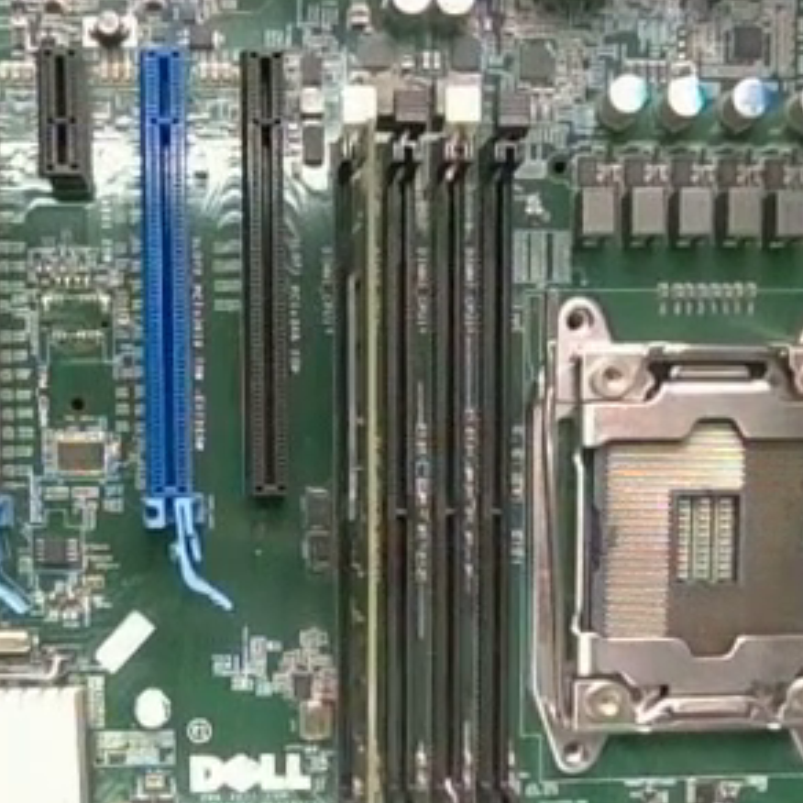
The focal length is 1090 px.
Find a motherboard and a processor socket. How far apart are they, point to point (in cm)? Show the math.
Motherboard: pixel (364, 433), depth ≈ 22.2 cm
Processor socket: pixel (699, 471), depth ≈ 23.4 cm
Difference across the image ≈ 7.4 cm
Depth difference = 23.4 - 22.2 = 1.2 cm
Total distance = sqrt(difference across the image^2 + depth difference^2) = sqrt(7.4^2 + 1.2^2) = 7.5 cm
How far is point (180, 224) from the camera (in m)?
0.223
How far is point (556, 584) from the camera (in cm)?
23.4
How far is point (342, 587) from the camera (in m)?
0.234
